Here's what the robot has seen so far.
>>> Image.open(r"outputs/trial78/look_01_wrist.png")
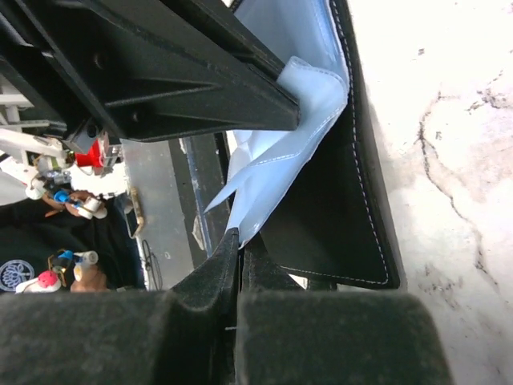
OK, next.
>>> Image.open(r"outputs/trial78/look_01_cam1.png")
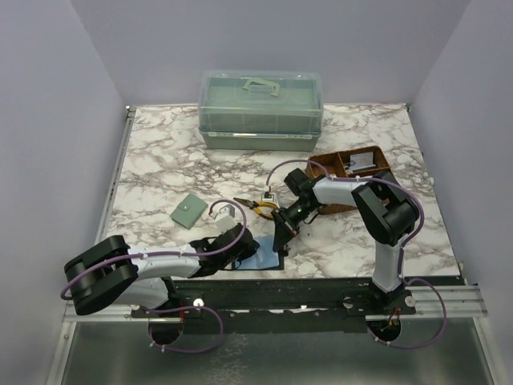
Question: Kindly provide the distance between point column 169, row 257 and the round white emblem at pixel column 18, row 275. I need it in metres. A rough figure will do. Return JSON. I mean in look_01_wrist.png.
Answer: {"result_m": 0.68}

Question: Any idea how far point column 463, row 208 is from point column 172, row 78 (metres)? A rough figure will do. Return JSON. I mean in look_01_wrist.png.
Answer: {"result_m": 0.11}

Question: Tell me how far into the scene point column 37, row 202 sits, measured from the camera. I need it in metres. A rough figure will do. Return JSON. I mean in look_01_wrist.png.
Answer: {"result_m": 1.04}

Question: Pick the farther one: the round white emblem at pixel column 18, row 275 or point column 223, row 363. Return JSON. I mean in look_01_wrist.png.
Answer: {"result": "round white emblem at pixel column 18, row 275"}

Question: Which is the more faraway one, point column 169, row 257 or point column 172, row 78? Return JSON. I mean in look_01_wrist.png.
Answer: {"result": "point column 169, row 257"}

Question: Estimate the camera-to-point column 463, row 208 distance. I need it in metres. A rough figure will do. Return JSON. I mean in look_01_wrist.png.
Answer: {"result_m": 0.10}

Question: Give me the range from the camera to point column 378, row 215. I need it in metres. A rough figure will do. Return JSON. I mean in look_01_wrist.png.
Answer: {"result_m": 0.12}

